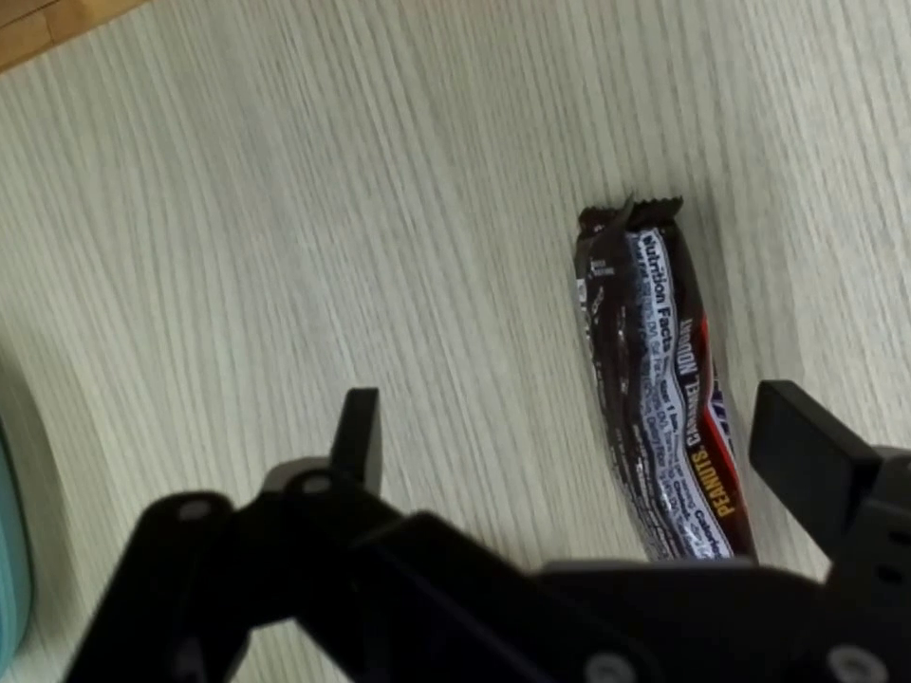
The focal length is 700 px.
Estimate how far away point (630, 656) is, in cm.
7.1
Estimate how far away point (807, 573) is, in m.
0.218
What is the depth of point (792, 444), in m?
0.141
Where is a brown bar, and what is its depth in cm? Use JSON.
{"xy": [664, 397], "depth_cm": 19.5}
